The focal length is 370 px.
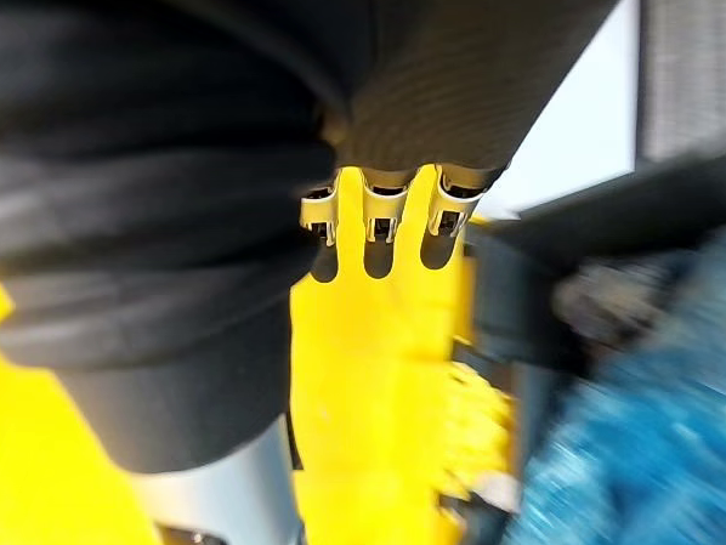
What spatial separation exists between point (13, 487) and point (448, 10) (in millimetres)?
258

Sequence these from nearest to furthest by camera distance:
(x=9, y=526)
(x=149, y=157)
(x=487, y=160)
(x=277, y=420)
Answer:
(x=149, y=157), (x=277, y=420), (x=487, y=160), (x=9, y=526)

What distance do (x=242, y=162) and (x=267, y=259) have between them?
0.046 feet

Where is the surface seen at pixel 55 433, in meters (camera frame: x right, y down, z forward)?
(-0.157, 0.082, 0.178)

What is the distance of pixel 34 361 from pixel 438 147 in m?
0.075

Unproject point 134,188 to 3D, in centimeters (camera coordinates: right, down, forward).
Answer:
(-2.6, -0.9, 4.1)

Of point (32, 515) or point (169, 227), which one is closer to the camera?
point (169, 227)

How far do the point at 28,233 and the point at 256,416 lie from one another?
0.039 metres

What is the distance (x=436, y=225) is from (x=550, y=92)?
8.5cm

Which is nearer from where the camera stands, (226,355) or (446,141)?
(226,355)

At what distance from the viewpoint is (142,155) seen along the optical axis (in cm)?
4.1

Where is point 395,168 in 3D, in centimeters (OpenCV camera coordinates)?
(0.7, -2.3, 8.2)

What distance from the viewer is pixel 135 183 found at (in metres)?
0.041

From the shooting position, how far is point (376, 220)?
0.150 meters

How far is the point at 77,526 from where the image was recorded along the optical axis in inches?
6.89

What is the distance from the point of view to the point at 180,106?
0.136 ft

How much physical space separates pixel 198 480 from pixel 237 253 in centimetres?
3.6

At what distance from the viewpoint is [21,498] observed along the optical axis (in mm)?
168

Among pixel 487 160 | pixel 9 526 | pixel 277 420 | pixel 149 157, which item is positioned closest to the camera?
pixel 149 157

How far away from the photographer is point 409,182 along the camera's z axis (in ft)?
0.422

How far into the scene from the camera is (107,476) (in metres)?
0.184

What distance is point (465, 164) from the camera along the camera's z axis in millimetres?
84

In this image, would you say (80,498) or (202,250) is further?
(80,498)
